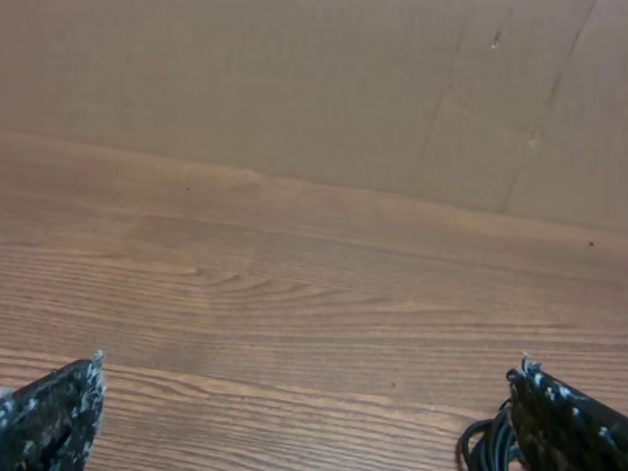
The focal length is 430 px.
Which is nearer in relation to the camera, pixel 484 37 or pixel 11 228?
pixel 11 228

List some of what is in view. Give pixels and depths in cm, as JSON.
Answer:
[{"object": "wall", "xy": [284, 79], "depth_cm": 56.0}]

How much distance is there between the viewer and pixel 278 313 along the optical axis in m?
0.365

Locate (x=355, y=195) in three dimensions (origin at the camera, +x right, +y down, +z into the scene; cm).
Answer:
(5.8, -5.6, 59.9)

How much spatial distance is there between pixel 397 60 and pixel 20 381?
0.515 meters

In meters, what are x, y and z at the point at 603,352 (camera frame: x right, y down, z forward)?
(0.270, 0.109, 0.393)

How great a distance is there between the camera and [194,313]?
1.134 feet

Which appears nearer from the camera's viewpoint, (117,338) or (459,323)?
(117,338)

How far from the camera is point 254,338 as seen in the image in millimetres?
334

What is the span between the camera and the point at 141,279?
0.371 meters

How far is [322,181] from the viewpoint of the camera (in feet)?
2.038

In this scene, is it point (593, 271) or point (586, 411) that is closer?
point (586, 411)

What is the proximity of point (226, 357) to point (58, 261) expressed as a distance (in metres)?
0.185

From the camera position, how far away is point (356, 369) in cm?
32.4

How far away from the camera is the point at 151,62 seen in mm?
553

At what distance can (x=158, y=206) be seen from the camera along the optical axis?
0.483m

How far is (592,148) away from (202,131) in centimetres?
55.1

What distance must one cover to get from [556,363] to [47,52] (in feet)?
2.251
